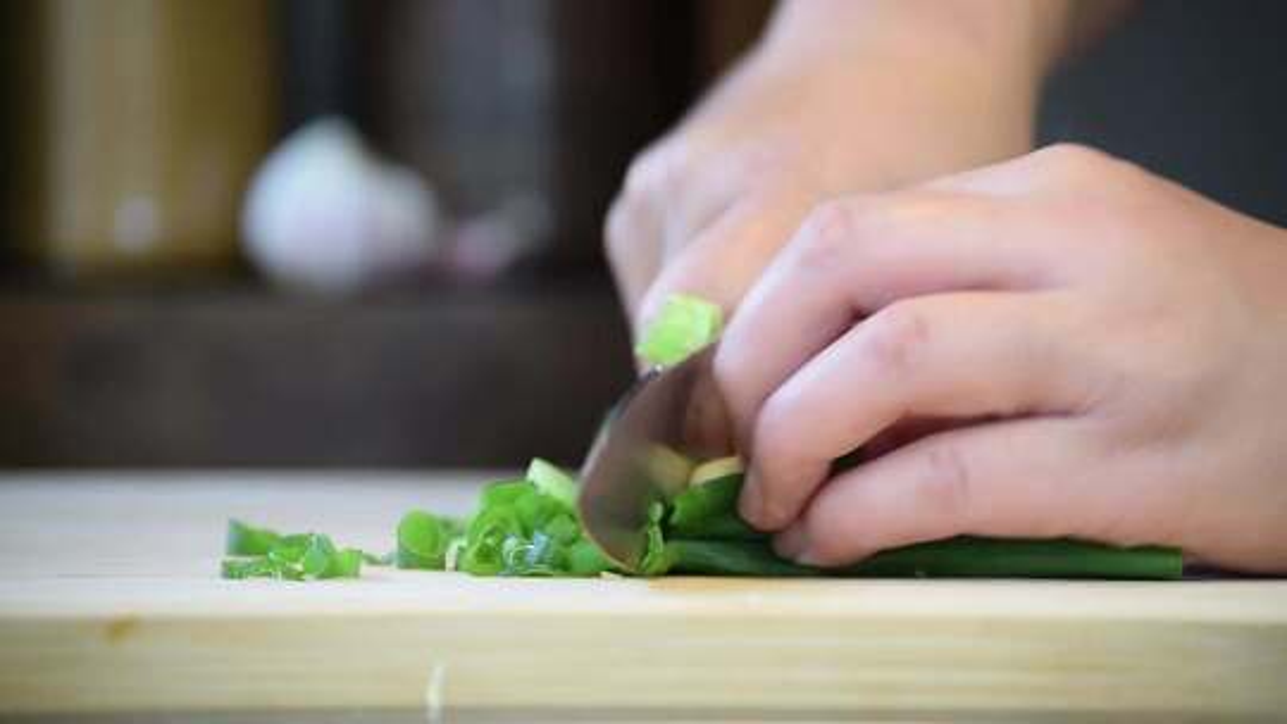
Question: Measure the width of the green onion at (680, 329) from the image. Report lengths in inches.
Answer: 0.5in

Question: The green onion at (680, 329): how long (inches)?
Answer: 0.9in

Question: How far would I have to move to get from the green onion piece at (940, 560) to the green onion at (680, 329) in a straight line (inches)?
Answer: 3.7in

